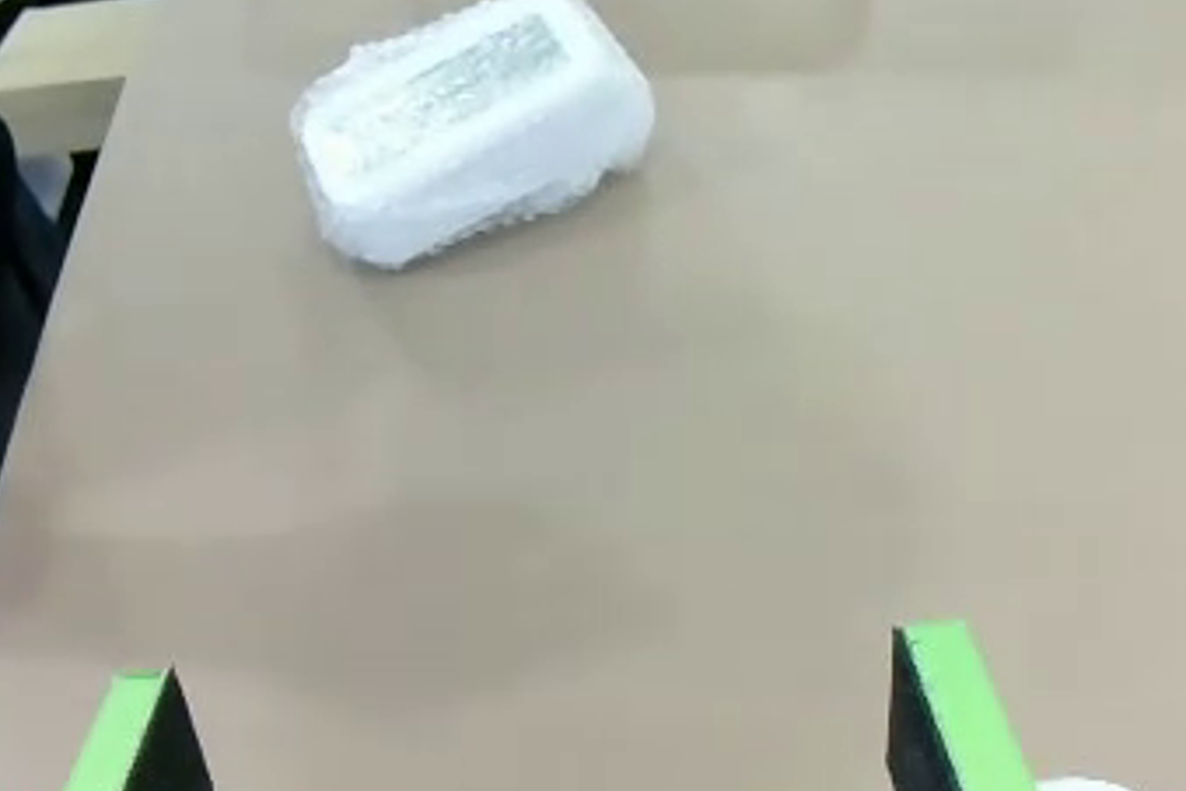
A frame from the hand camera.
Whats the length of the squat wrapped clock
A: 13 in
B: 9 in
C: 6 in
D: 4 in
C
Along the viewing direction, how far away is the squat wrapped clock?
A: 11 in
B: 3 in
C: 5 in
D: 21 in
D
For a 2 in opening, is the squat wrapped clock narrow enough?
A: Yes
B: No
B
